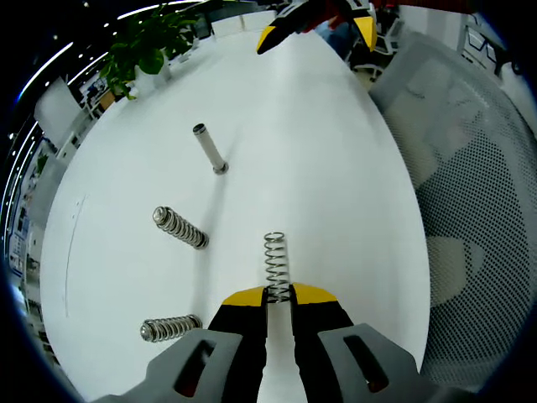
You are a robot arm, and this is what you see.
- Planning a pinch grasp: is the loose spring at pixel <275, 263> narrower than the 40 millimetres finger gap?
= Yes.
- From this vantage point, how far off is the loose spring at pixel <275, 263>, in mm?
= 134
